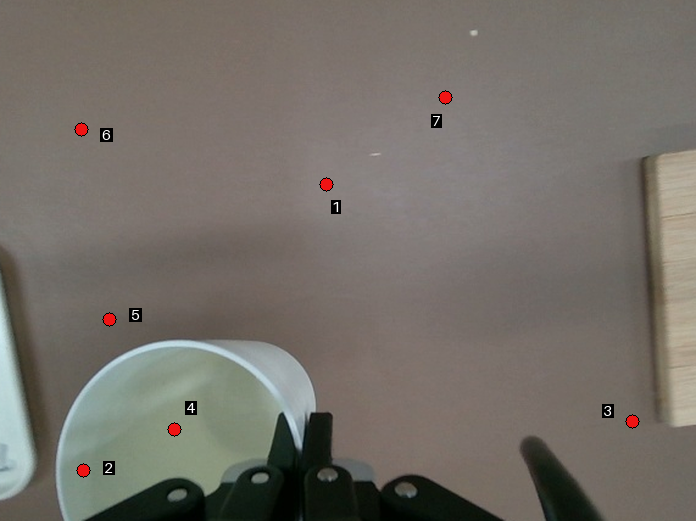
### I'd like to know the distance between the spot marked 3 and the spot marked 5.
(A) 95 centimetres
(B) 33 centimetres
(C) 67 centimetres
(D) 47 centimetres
D

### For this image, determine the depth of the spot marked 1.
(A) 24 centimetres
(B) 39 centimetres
B

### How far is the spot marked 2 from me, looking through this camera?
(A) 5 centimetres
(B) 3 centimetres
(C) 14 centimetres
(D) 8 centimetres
C

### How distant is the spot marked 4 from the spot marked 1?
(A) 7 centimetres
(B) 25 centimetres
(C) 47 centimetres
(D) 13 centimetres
B

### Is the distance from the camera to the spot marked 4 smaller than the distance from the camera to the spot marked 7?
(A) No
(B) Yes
B

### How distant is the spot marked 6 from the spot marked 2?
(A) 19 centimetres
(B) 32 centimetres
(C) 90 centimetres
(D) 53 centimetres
B

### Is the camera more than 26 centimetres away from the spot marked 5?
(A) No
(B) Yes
B

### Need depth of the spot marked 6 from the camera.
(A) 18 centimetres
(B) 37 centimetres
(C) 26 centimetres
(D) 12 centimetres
B

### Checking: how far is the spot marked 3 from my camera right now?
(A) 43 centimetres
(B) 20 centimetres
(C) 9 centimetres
A

